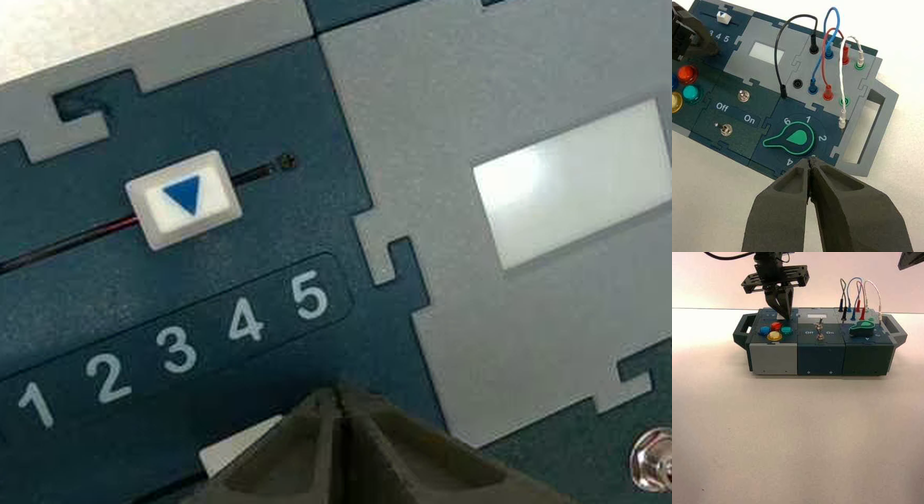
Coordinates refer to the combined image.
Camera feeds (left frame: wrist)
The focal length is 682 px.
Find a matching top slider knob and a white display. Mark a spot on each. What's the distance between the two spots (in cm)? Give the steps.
Matching top slider knob: pixel (180, 201), depth ≈ 12.2 cm
White display: pixel (577, 184), depth ≈ 15.6 cm
Difference in the image plane ≈ 8.6 cm
Depth difference = 15.6 - 12.2 = 3.4 cm
Distance = √(difference in the image plane² + depth difference²) = √(8.6² + 3.4²) = 9.2 cm
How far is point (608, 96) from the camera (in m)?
0.15
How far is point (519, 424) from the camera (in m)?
0.16
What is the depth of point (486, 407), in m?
0.16
